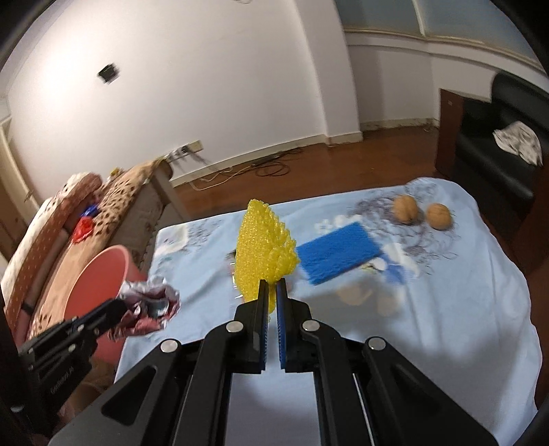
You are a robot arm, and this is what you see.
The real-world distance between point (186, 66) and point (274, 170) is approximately 107.5 cm.
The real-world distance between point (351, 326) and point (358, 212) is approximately 15.6 cm.
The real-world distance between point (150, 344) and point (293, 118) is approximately 166.5 cm.
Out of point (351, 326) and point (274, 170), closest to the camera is point (351, 326).
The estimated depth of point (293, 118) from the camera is 147.4 cm.
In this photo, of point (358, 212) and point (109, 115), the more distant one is point (109, 115).
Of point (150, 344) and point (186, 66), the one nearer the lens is point (150, 344).
